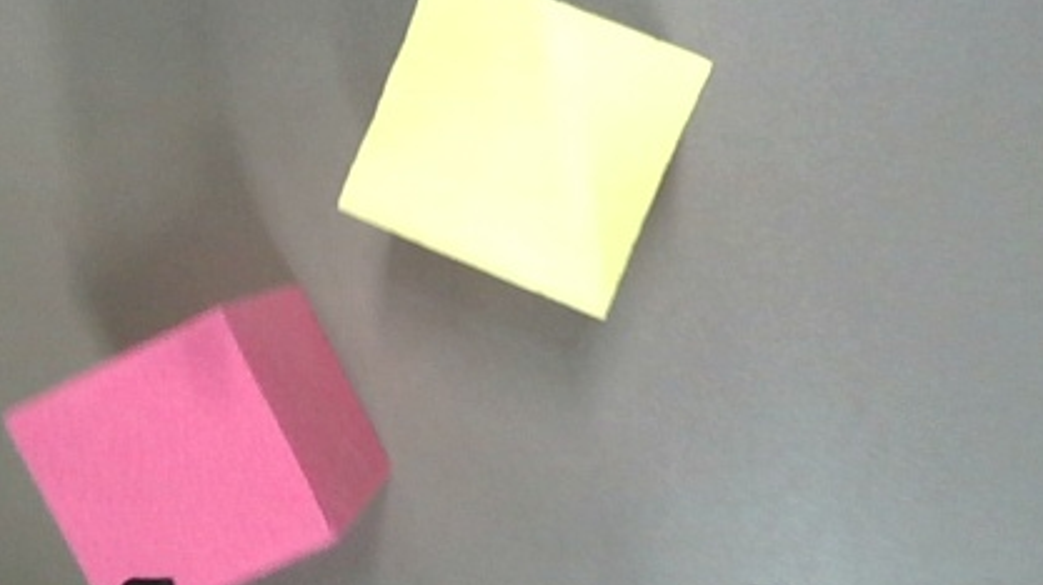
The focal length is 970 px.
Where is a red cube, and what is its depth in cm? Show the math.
Location: (196, 461)
Edge pixels: (63, 531), (351, 387)
Apparent size = √((351 - 63)² + (531 - 387)²) = 322 px
True size ≈ 8.0 cm
Distance = focal length · true size / apparent size = 970 · 8.0 / 322 = 24.1 cm
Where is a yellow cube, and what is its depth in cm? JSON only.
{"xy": [524, 138], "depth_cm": 20.7}
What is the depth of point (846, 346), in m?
0.265
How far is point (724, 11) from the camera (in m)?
0.259
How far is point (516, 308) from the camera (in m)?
0.271
